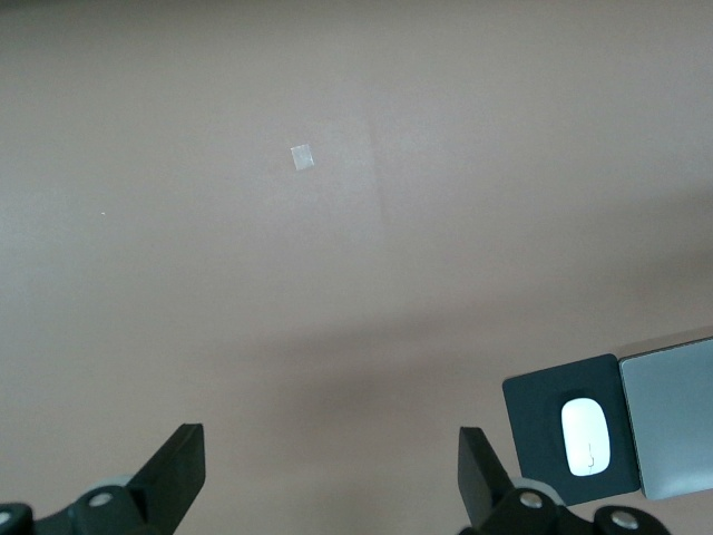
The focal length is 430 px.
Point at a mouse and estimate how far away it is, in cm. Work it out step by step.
Pixel: (585, 429)
Opposite edges: (580, 398), (591, 475)
Apparent size = √((591 - 580)² + (475 - 398)²) = 78 px
Real size ≈ 11.3 cm
Depth = focal length · real size / apparent size = 430 · 11.3 / 78 = 62.3 cm
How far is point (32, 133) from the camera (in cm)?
56.8
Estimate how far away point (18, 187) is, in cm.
57.5
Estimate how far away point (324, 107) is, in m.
0.563
